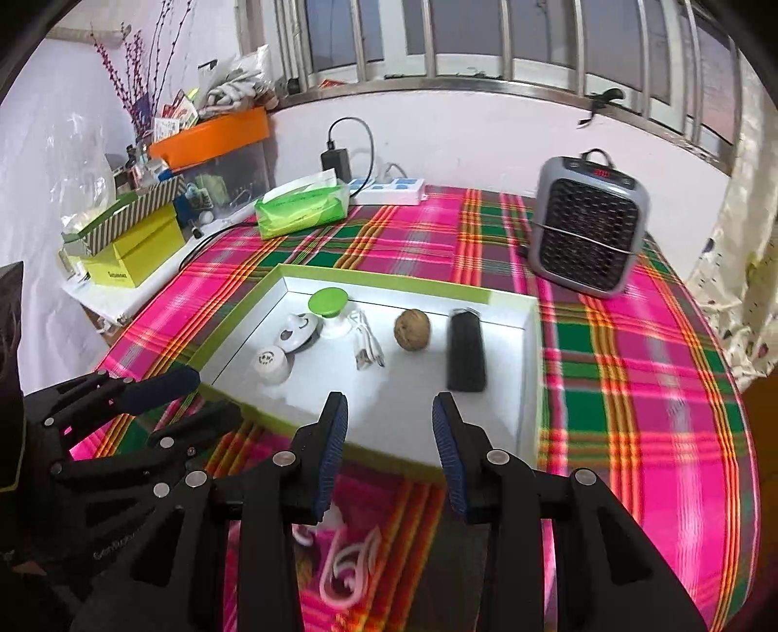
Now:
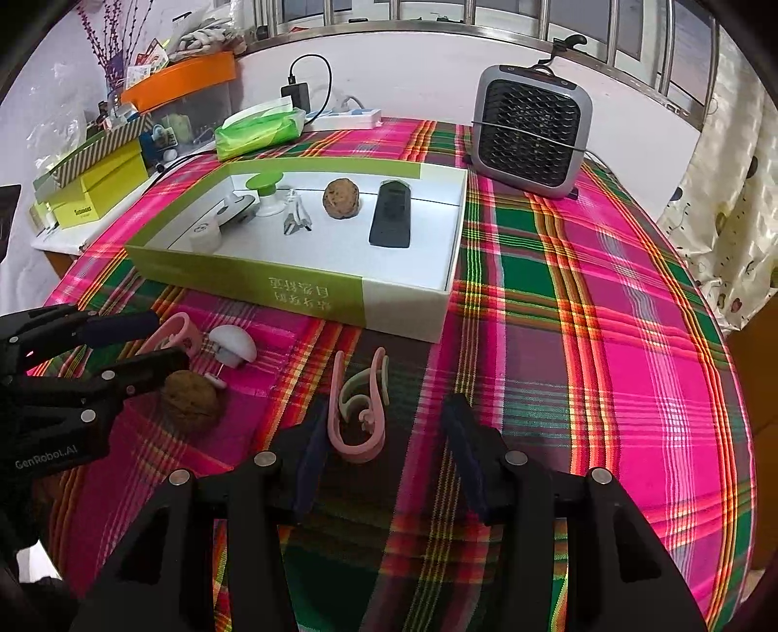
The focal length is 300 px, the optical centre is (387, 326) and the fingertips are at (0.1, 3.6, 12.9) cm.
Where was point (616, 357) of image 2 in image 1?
[652, 484]
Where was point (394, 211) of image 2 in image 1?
[467, 349]
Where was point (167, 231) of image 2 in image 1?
[225, 347]
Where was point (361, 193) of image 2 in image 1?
[430, 321]
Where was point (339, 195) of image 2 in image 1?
[413, 333]
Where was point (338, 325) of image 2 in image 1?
[425, 486]
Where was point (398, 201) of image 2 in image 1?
[472, 338]
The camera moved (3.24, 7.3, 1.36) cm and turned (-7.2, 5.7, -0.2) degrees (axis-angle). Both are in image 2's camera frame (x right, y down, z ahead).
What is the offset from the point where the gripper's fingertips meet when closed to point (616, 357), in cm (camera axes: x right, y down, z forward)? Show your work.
In image 1: (652, 484)
Lens distortion: too large to triangulate
Depth: about 14.0 cm
Right of the camera: about 13.8 cm
Down from the camera: about 1.9 cm
Offset = (right, down, depth) - fingertips = (13.8, 1.9, 14.0) - (0.1, 3.6, 12.9) = (13.7, -1.7, 1.1) cm
Would closing now pinch that exact spot? no
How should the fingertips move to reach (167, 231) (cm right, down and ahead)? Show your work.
In image 1: (225, 347)
Lens distortion: too large to triangulate
Depth: about 19.9 cm
Right of the camera: about -19.2 cm
Down from the camera: about -8.3 cm
Offset = (right, down, depth) - fingertips = (-19.2, -8.3, 19.9) - (0.1, 3.6, 12.9) = (-19.3, -11.9, 7.0) cm
Would closing now pinch that exact spot? no
